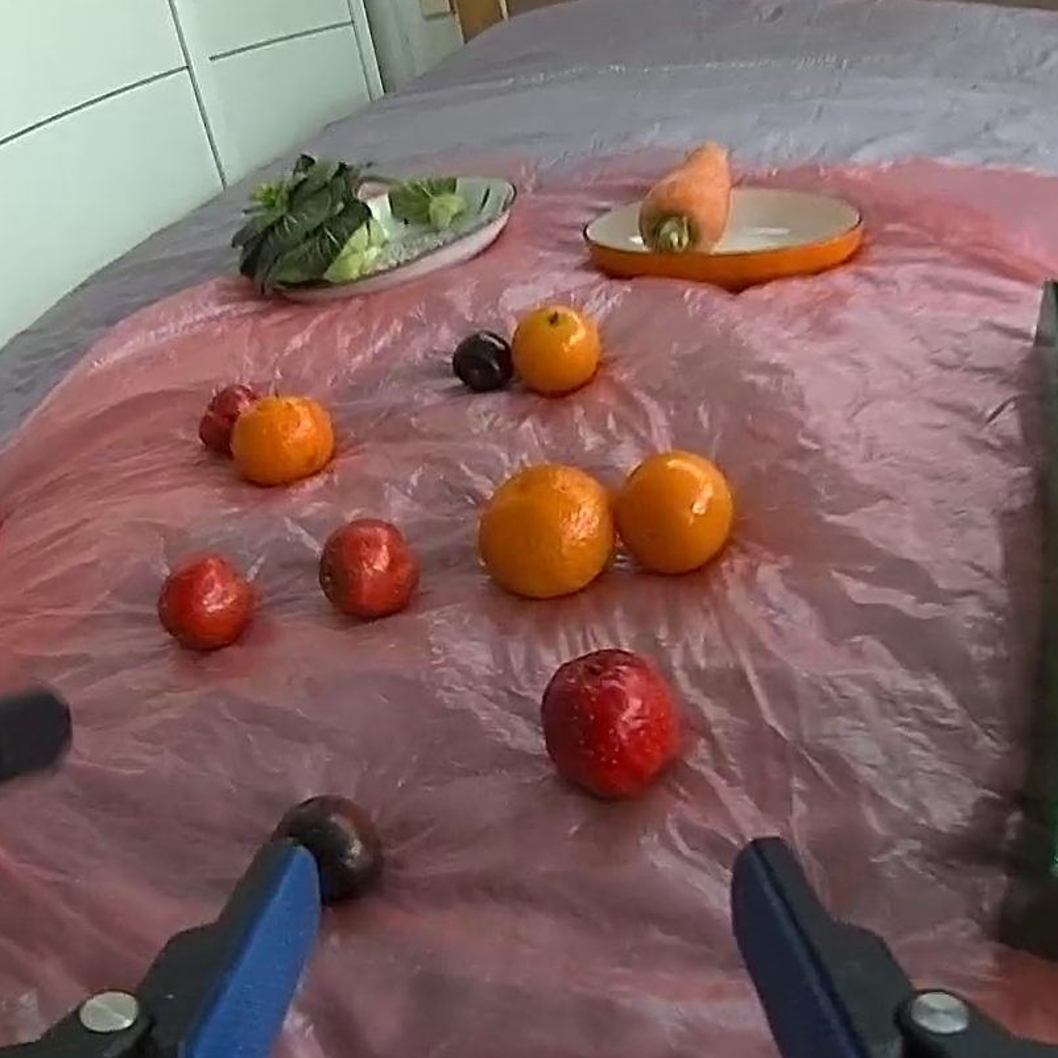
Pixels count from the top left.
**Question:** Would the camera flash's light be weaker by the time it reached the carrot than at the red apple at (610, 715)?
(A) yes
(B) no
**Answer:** (A) yes

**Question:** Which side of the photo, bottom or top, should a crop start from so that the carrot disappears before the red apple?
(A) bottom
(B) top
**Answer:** (B) top

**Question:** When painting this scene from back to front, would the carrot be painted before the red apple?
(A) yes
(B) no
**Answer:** (A) yes

